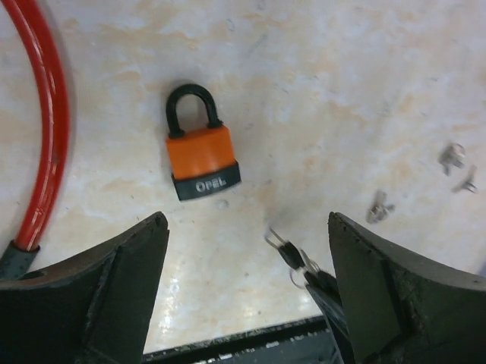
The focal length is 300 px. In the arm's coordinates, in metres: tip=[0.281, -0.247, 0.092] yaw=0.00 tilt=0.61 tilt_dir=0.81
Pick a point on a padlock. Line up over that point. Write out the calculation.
Padlock: pixel (201, 155)
Spot straight below the gripper: (211, 178)
Error right in the picture ≈ -0.005 m
Error up in the picture ≈ 0.017 m
Picture right, in the arm's axes = (cos(yaw), sin(yaw)) = (cos(0.00), sin(0.00)) = (1.000, 0.000)
Picture up, in the arm's axes = (-sin(yaw), cos(yaw)) = (0.000, 1.000)
Move = error right * picture right + error up * picture up = -0.005 * (1.000, 0.000) + 0.017 * (0.000, 1.000) = (-0.005, 0.017) m
Goal = tip + move = (0.281, -0.247) + (-0.005, 0.017) = (0.276, -0.230) m
Distance to move = sqrt((-0.005)^2 + 0.017^2) = 0.018 m
Lined up to begin with (within 0.02 m)? 0.018 < 0.02, so yes
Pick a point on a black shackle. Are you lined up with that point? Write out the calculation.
Black shackle: pixel (191, 89)
Spot straight below the gripper: (211, 178)
Error right in the picture ≈ -0.005 m
Error up in the picture ≈ 0.056 m
Picture right, in the arm's axes = (cos(yaw), sin(yaw)) = (cos(0.00), sin(0.00)) = (1.000, 0.000)
Picture up, in the arm's axes = (-sin(yaw), cos(yaw)) = (0.000, 1.000)
Move = error right * picture right + error up * picture up = -0.005 * (1.000, 0.000) + 0.056 * (0.000, 1.000) = (-0.005, 0.056) m
Goal = tip + move = (0.281, -0.247) + (-0.005, 0.056) = (0.276, -0.191) m
Distance to move = sqrt((-0.005)^2 + 0.056^2) = 0.056 m
Lined up (within 0.02 m)? 0.056 >= 0.02, so no
